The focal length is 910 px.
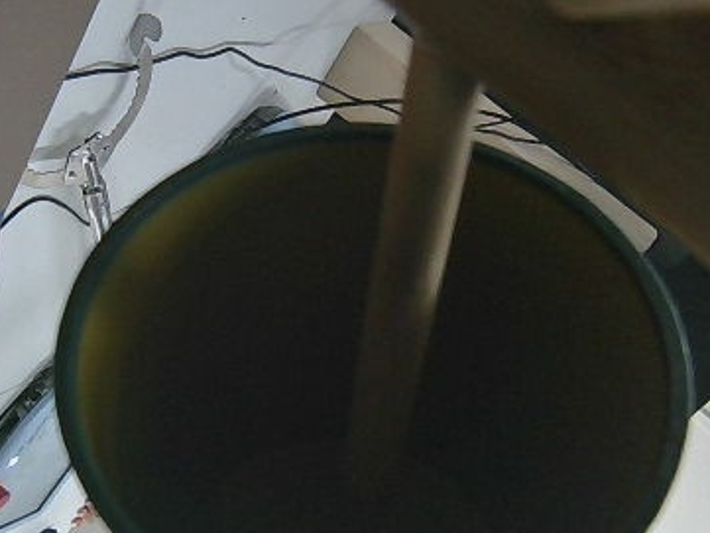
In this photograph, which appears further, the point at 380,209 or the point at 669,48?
the point at 380,209

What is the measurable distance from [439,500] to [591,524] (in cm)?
4.5

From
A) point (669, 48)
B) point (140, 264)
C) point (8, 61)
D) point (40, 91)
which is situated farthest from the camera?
point (40, 91)

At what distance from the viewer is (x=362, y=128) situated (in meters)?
0.133

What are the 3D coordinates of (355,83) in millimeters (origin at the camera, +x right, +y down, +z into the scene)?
(-1, -205, 1045)

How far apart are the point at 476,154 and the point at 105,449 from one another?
0.215ft

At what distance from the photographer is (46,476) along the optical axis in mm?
1144

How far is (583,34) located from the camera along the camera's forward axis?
10.4cm

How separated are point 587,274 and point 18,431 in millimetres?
951

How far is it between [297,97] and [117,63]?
35.8cm

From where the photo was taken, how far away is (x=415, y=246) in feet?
0.436

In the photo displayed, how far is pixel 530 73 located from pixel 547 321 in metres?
0.046

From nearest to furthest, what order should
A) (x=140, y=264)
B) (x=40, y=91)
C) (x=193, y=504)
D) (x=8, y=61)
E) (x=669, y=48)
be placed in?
(x=669, y=48), (x=140, y=264), (x=193, y=504), (x=8, y=61), (x=40, y=91)

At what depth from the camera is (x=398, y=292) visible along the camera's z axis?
0.456ft

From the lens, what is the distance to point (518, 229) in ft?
0.449

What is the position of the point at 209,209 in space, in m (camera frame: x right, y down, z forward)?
(-0.021, -0.008, 0.133)

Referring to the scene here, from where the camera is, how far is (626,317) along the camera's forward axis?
127mm

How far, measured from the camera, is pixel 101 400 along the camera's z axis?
0.120 m

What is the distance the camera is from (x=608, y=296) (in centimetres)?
12.9

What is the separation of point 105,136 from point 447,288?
2.022 feet

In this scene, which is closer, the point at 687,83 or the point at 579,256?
the point at 687,83

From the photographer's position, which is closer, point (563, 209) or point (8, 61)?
point (563, 209)

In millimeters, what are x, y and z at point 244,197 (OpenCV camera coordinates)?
(-16, -10, 135)
